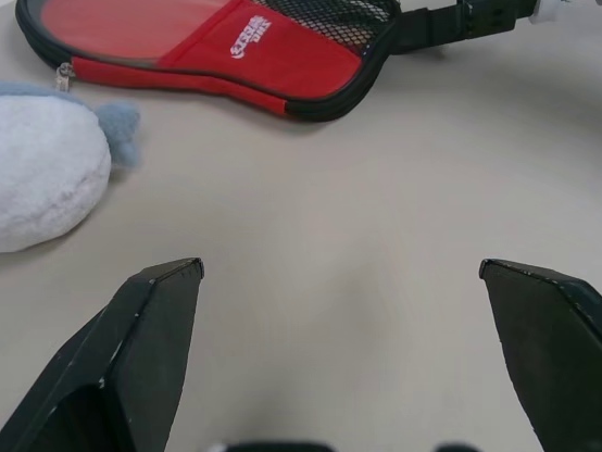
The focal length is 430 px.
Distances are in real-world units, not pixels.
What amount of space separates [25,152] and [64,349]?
127 mm

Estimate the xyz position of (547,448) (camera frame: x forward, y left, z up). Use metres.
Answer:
(0.073, -0.043, -0.039)

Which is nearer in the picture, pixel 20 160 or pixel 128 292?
pixel 128 292

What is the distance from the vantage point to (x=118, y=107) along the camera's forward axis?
21.2 cm

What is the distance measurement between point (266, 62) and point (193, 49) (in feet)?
0.15

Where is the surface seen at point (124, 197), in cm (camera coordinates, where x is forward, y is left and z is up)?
(20.8, 8.5, 1.4)

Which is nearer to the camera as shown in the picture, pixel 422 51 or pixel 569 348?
pixel 569 348

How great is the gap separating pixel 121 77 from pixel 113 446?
0.788 feet

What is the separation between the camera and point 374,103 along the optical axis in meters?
0.26

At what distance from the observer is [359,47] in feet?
0.87

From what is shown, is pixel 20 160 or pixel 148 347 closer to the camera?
pixel 148 347

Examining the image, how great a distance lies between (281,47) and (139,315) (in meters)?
0.23

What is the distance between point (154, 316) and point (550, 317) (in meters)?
0.07

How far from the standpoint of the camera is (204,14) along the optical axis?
28.7 cm

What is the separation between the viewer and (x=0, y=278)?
0.18 meters

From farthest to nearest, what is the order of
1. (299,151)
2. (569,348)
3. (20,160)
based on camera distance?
(299,151) > (20,160) > (569,348)

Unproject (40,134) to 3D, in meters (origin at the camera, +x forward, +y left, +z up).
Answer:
(0.166, 0.100, 0.035)

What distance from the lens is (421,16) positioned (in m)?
0.27

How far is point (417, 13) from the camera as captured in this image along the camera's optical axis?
10.80 inches

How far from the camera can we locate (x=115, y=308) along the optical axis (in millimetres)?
70

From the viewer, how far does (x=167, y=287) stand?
0.262ft

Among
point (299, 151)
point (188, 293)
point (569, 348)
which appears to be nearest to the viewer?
point (569, 348)

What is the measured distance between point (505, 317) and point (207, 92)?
0.22 m
